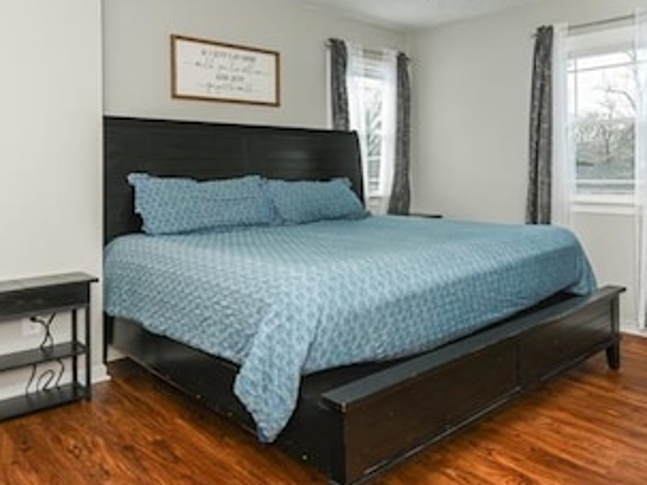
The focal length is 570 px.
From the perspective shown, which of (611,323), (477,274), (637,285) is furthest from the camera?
(637,285)

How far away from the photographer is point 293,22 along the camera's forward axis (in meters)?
4.50

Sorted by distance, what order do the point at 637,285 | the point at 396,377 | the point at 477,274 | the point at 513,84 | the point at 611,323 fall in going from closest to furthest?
the point at 396,377
the point at 477,274
the point at 611,323
the point at 637,285
the point at 513,84

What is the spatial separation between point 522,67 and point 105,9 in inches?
118

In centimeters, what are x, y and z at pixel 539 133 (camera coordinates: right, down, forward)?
(166, -83, 413)

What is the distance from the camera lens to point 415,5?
4.38m

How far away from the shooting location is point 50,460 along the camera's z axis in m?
2.56

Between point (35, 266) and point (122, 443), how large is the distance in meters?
1.12

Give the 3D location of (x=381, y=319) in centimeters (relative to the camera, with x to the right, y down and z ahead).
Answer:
(23, 28, 211)

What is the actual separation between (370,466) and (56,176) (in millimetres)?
2313

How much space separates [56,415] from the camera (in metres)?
3.03

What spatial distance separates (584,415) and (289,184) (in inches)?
92.6

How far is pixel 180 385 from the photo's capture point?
2753mm

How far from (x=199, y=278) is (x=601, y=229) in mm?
2919

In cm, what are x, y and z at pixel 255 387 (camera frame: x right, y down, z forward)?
(-21, 48, 203)

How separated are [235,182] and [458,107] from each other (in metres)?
2.23

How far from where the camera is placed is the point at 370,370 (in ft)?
6.98

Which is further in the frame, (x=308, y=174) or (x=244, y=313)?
(x=308, y=174)

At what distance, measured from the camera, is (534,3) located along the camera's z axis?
416 cm

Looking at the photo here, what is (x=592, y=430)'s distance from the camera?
97.1 inches

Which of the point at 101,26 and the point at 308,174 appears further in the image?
the point at 308,174

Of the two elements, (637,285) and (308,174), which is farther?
(308,174)

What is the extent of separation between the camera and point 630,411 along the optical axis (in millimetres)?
2626
